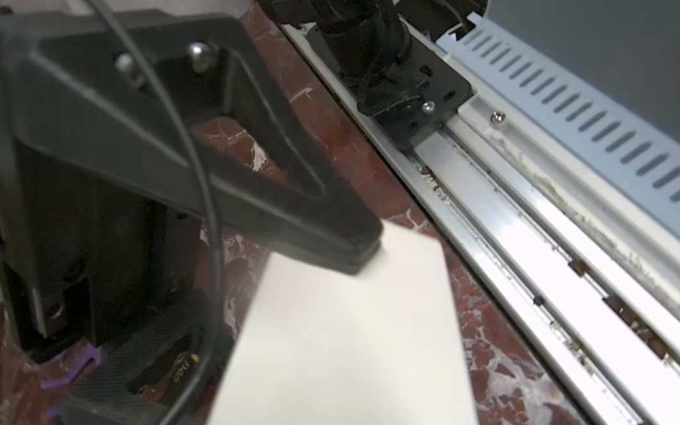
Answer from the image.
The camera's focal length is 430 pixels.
1. hey which is further back, the spot at (85, 32) or the spot at (361, 7)
spot at (361, 7)
2. I'm wondering how far the spot at (556, 270) is from the spot at (164, 198). Measure in centimeters.
25.5
3. Please compute the straight-line distance between the spot at (334, 231) and the spot at (153, 28). Measure in centimeters.
6.7
4. The spot at (164, 198) is less than 4 cm from camera, true? Yes or no?
No.
5. Which object has the greater depth, the spot at (46, 129) or the spot at (556, 270)?
spot at (556, 270)
6. what is distance of the spot at (153, 28) to the camera
Measure in centimeters.
10.5
7. Any idea how far the spot at (46, 129) is from the spot at (361, 7)? Measure in centimeters.
28.6
